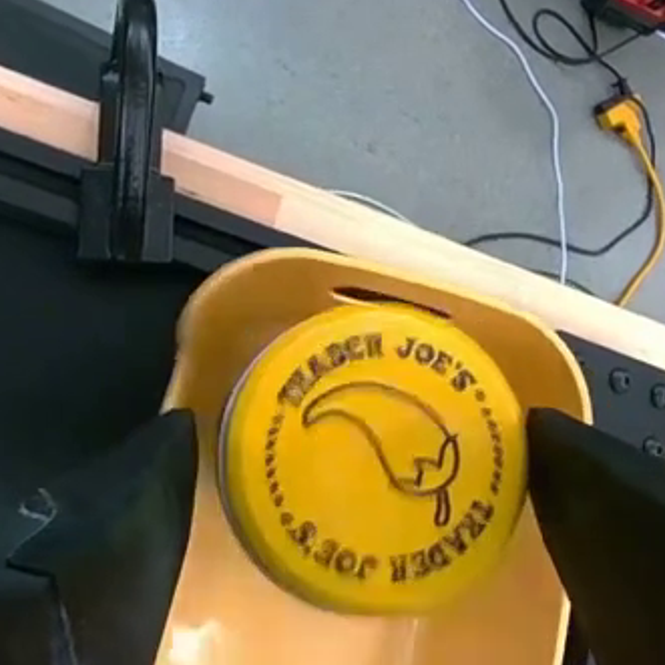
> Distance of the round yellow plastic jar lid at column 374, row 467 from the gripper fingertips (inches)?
0.3 in
